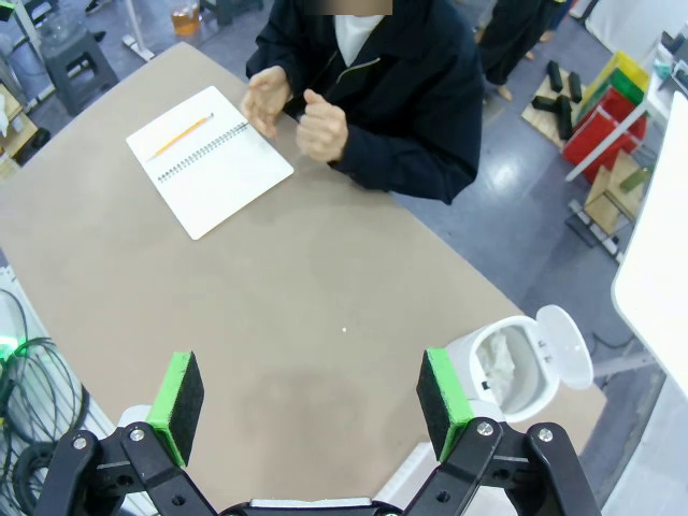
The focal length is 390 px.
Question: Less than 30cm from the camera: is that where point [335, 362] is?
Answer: No

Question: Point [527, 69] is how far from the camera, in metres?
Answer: 2.147m.

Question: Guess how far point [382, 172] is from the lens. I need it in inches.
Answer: It's about 24.1in away.

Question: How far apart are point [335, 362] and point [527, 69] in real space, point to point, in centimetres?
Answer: roughly 245.9cm

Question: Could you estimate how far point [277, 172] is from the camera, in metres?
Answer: About 0.663m.

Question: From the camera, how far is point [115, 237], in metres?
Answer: Around 0.594m.

